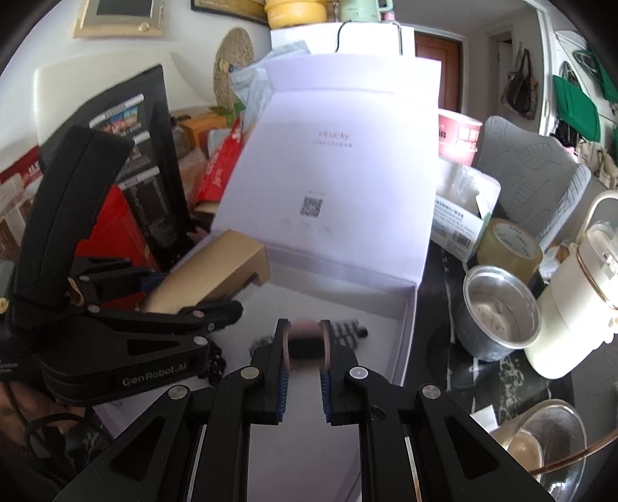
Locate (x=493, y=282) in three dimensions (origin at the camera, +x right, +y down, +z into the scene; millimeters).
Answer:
(196, 19, 189)

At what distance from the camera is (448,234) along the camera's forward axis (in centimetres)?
27.6

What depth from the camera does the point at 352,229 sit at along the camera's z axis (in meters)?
0.20

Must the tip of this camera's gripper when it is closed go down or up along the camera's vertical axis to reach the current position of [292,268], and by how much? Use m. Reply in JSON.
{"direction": "up", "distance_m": 0.032}

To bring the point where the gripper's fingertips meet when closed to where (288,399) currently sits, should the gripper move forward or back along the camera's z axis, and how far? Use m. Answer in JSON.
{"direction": "forward", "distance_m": 0.040}

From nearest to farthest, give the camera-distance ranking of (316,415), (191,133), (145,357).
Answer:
(145,357), (316,415), (191,133)

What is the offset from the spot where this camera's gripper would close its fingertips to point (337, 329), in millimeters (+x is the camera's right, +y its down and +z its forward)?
(28, 20, 70)

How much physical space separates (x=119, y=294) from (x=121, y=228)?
9.2 cm

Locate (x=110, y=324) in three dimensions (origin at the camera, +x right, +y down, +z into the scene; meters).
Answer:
(-0.094, 0.030, 0.085)

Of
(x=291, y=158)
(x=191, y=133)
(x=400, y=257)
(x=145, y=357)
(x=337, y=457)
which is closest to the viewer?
(x=145, y=357)

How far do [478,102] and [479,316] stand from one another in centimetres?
323.7

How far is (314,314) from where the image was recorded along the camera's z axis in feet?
0.76

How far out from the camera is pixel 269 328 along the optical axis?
22.2cm

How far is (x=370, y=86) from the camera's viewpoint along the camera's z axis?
22.2cm

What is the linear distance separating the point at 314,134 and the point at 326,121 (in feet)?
0.08

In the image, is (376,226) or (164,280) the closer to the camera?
(164,280)

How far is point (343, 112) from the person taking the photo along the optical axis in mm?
231

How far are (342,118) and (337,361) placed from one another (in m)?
0.25

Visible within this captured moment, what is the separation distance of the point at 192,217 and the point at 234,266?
187 millimetres

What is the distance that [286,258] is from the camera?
22.7 centimetres

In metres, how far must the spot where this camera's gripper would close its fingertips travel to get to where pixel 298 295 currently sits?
0.12

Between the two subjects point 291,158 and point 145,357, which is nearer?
point 145,357

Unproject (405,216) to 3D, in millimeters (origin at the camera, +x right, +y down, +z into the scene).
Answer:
(88, -41, 191)

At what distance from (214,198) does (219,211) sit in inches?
0.88

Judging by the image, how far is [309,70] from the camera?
8.95 inches

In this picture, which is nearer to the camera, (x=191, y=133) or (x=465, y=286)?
(x=465, y=286)

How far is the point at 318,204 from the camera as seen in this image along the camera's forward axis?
217 millimetres
